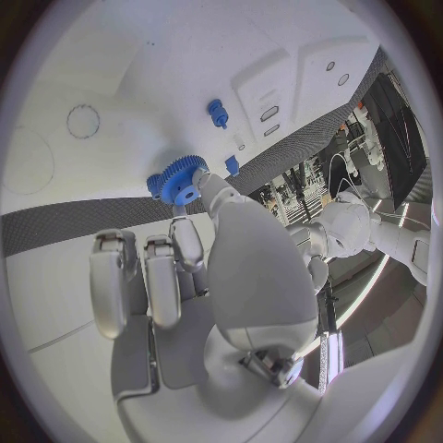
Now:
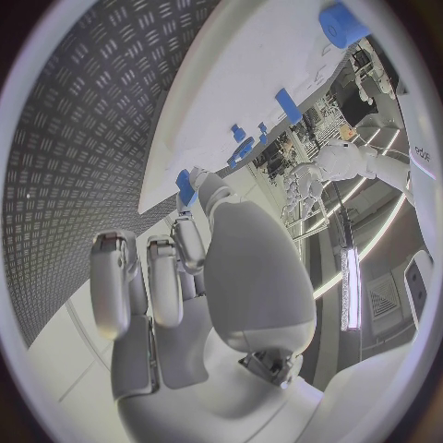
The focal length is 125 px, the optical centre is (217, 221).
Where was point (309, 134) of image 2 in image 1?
[297, 192]
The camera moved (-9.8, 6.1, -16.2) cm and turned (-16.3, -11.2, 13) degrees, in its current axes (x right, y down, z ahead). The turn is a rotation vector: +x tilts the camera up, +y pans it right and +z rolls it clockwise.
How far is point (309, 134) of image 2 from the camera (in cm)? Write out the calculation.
Match in image 1: (297, 192)
Lens distortion: too large to triangulate
Estimated depth ≈ 62.9 cm
